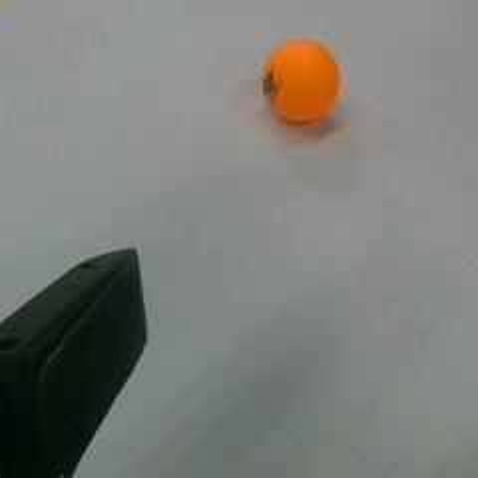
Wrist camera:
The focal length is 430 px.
Is the breadth of the ball smaller than 0.06 meters?
A: No
B: Yes
Answer:
B: Yes
Estimate how far from the lens the ball is.
A: 0.206 meters
B: 0.349 meters
Answer:
A: 0.206 meters
